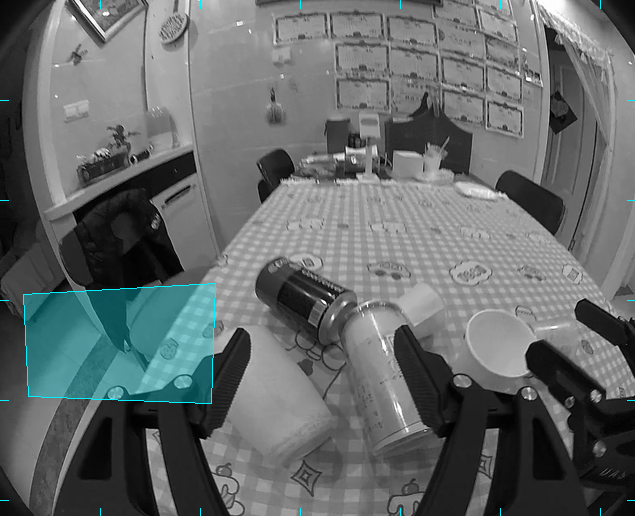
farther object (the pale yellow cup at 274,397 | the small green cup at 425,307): small green cup
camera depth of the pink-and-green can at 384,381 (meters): 0.166
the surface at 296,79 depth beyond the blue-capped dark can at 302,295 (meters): 0.785
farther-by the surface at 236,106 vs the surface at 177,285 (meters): 0.270
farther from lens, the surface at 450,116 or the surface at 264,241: surface at 450,116
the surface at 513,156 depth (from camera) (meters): 1.047
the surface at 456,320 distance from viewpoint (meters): 0.287
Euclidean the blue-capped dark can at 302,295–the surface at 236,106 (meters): 1.315
